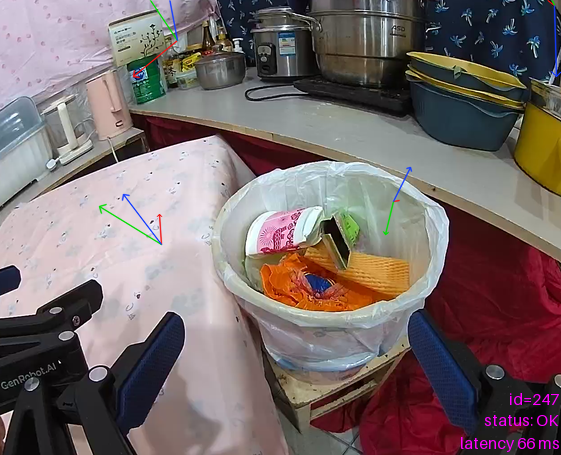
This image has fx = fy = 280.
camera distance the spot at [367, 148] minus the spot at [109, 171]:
-13 centimeters.
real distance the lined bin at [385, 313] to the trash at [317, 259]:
12 centimeters.
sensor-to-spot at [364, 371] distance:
39 centimeters.
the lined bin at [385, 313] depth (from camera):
19 centimeters.
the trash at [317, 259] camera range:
31 centimeters.
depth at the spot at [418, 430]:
51 centimeters.
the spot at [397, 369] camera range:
65 centimeters.
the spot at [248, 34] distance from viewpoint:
111 centimeters.
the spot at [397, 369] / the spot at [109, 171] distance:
88 centimeters.
